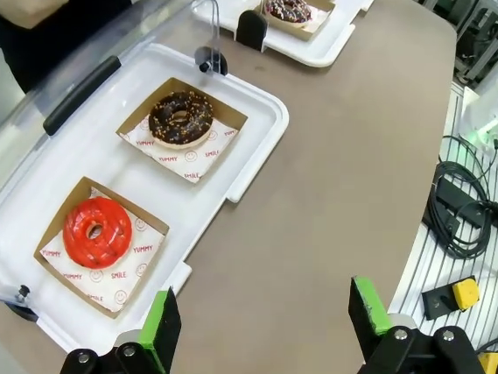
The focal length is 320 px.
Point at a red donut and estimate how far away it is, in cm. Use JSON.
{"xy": [97, 226], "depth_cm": 36.3}
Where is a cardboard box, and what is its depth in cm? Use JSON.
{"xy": [80, 193], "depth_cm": 37.5}
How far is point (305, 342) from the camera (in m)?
0.364
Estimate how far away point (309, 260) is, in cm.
40.7
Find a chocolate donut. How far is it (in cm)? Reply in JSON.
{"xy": [173, 130], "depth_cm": 41.6}
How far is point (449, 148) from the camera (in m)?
0.704
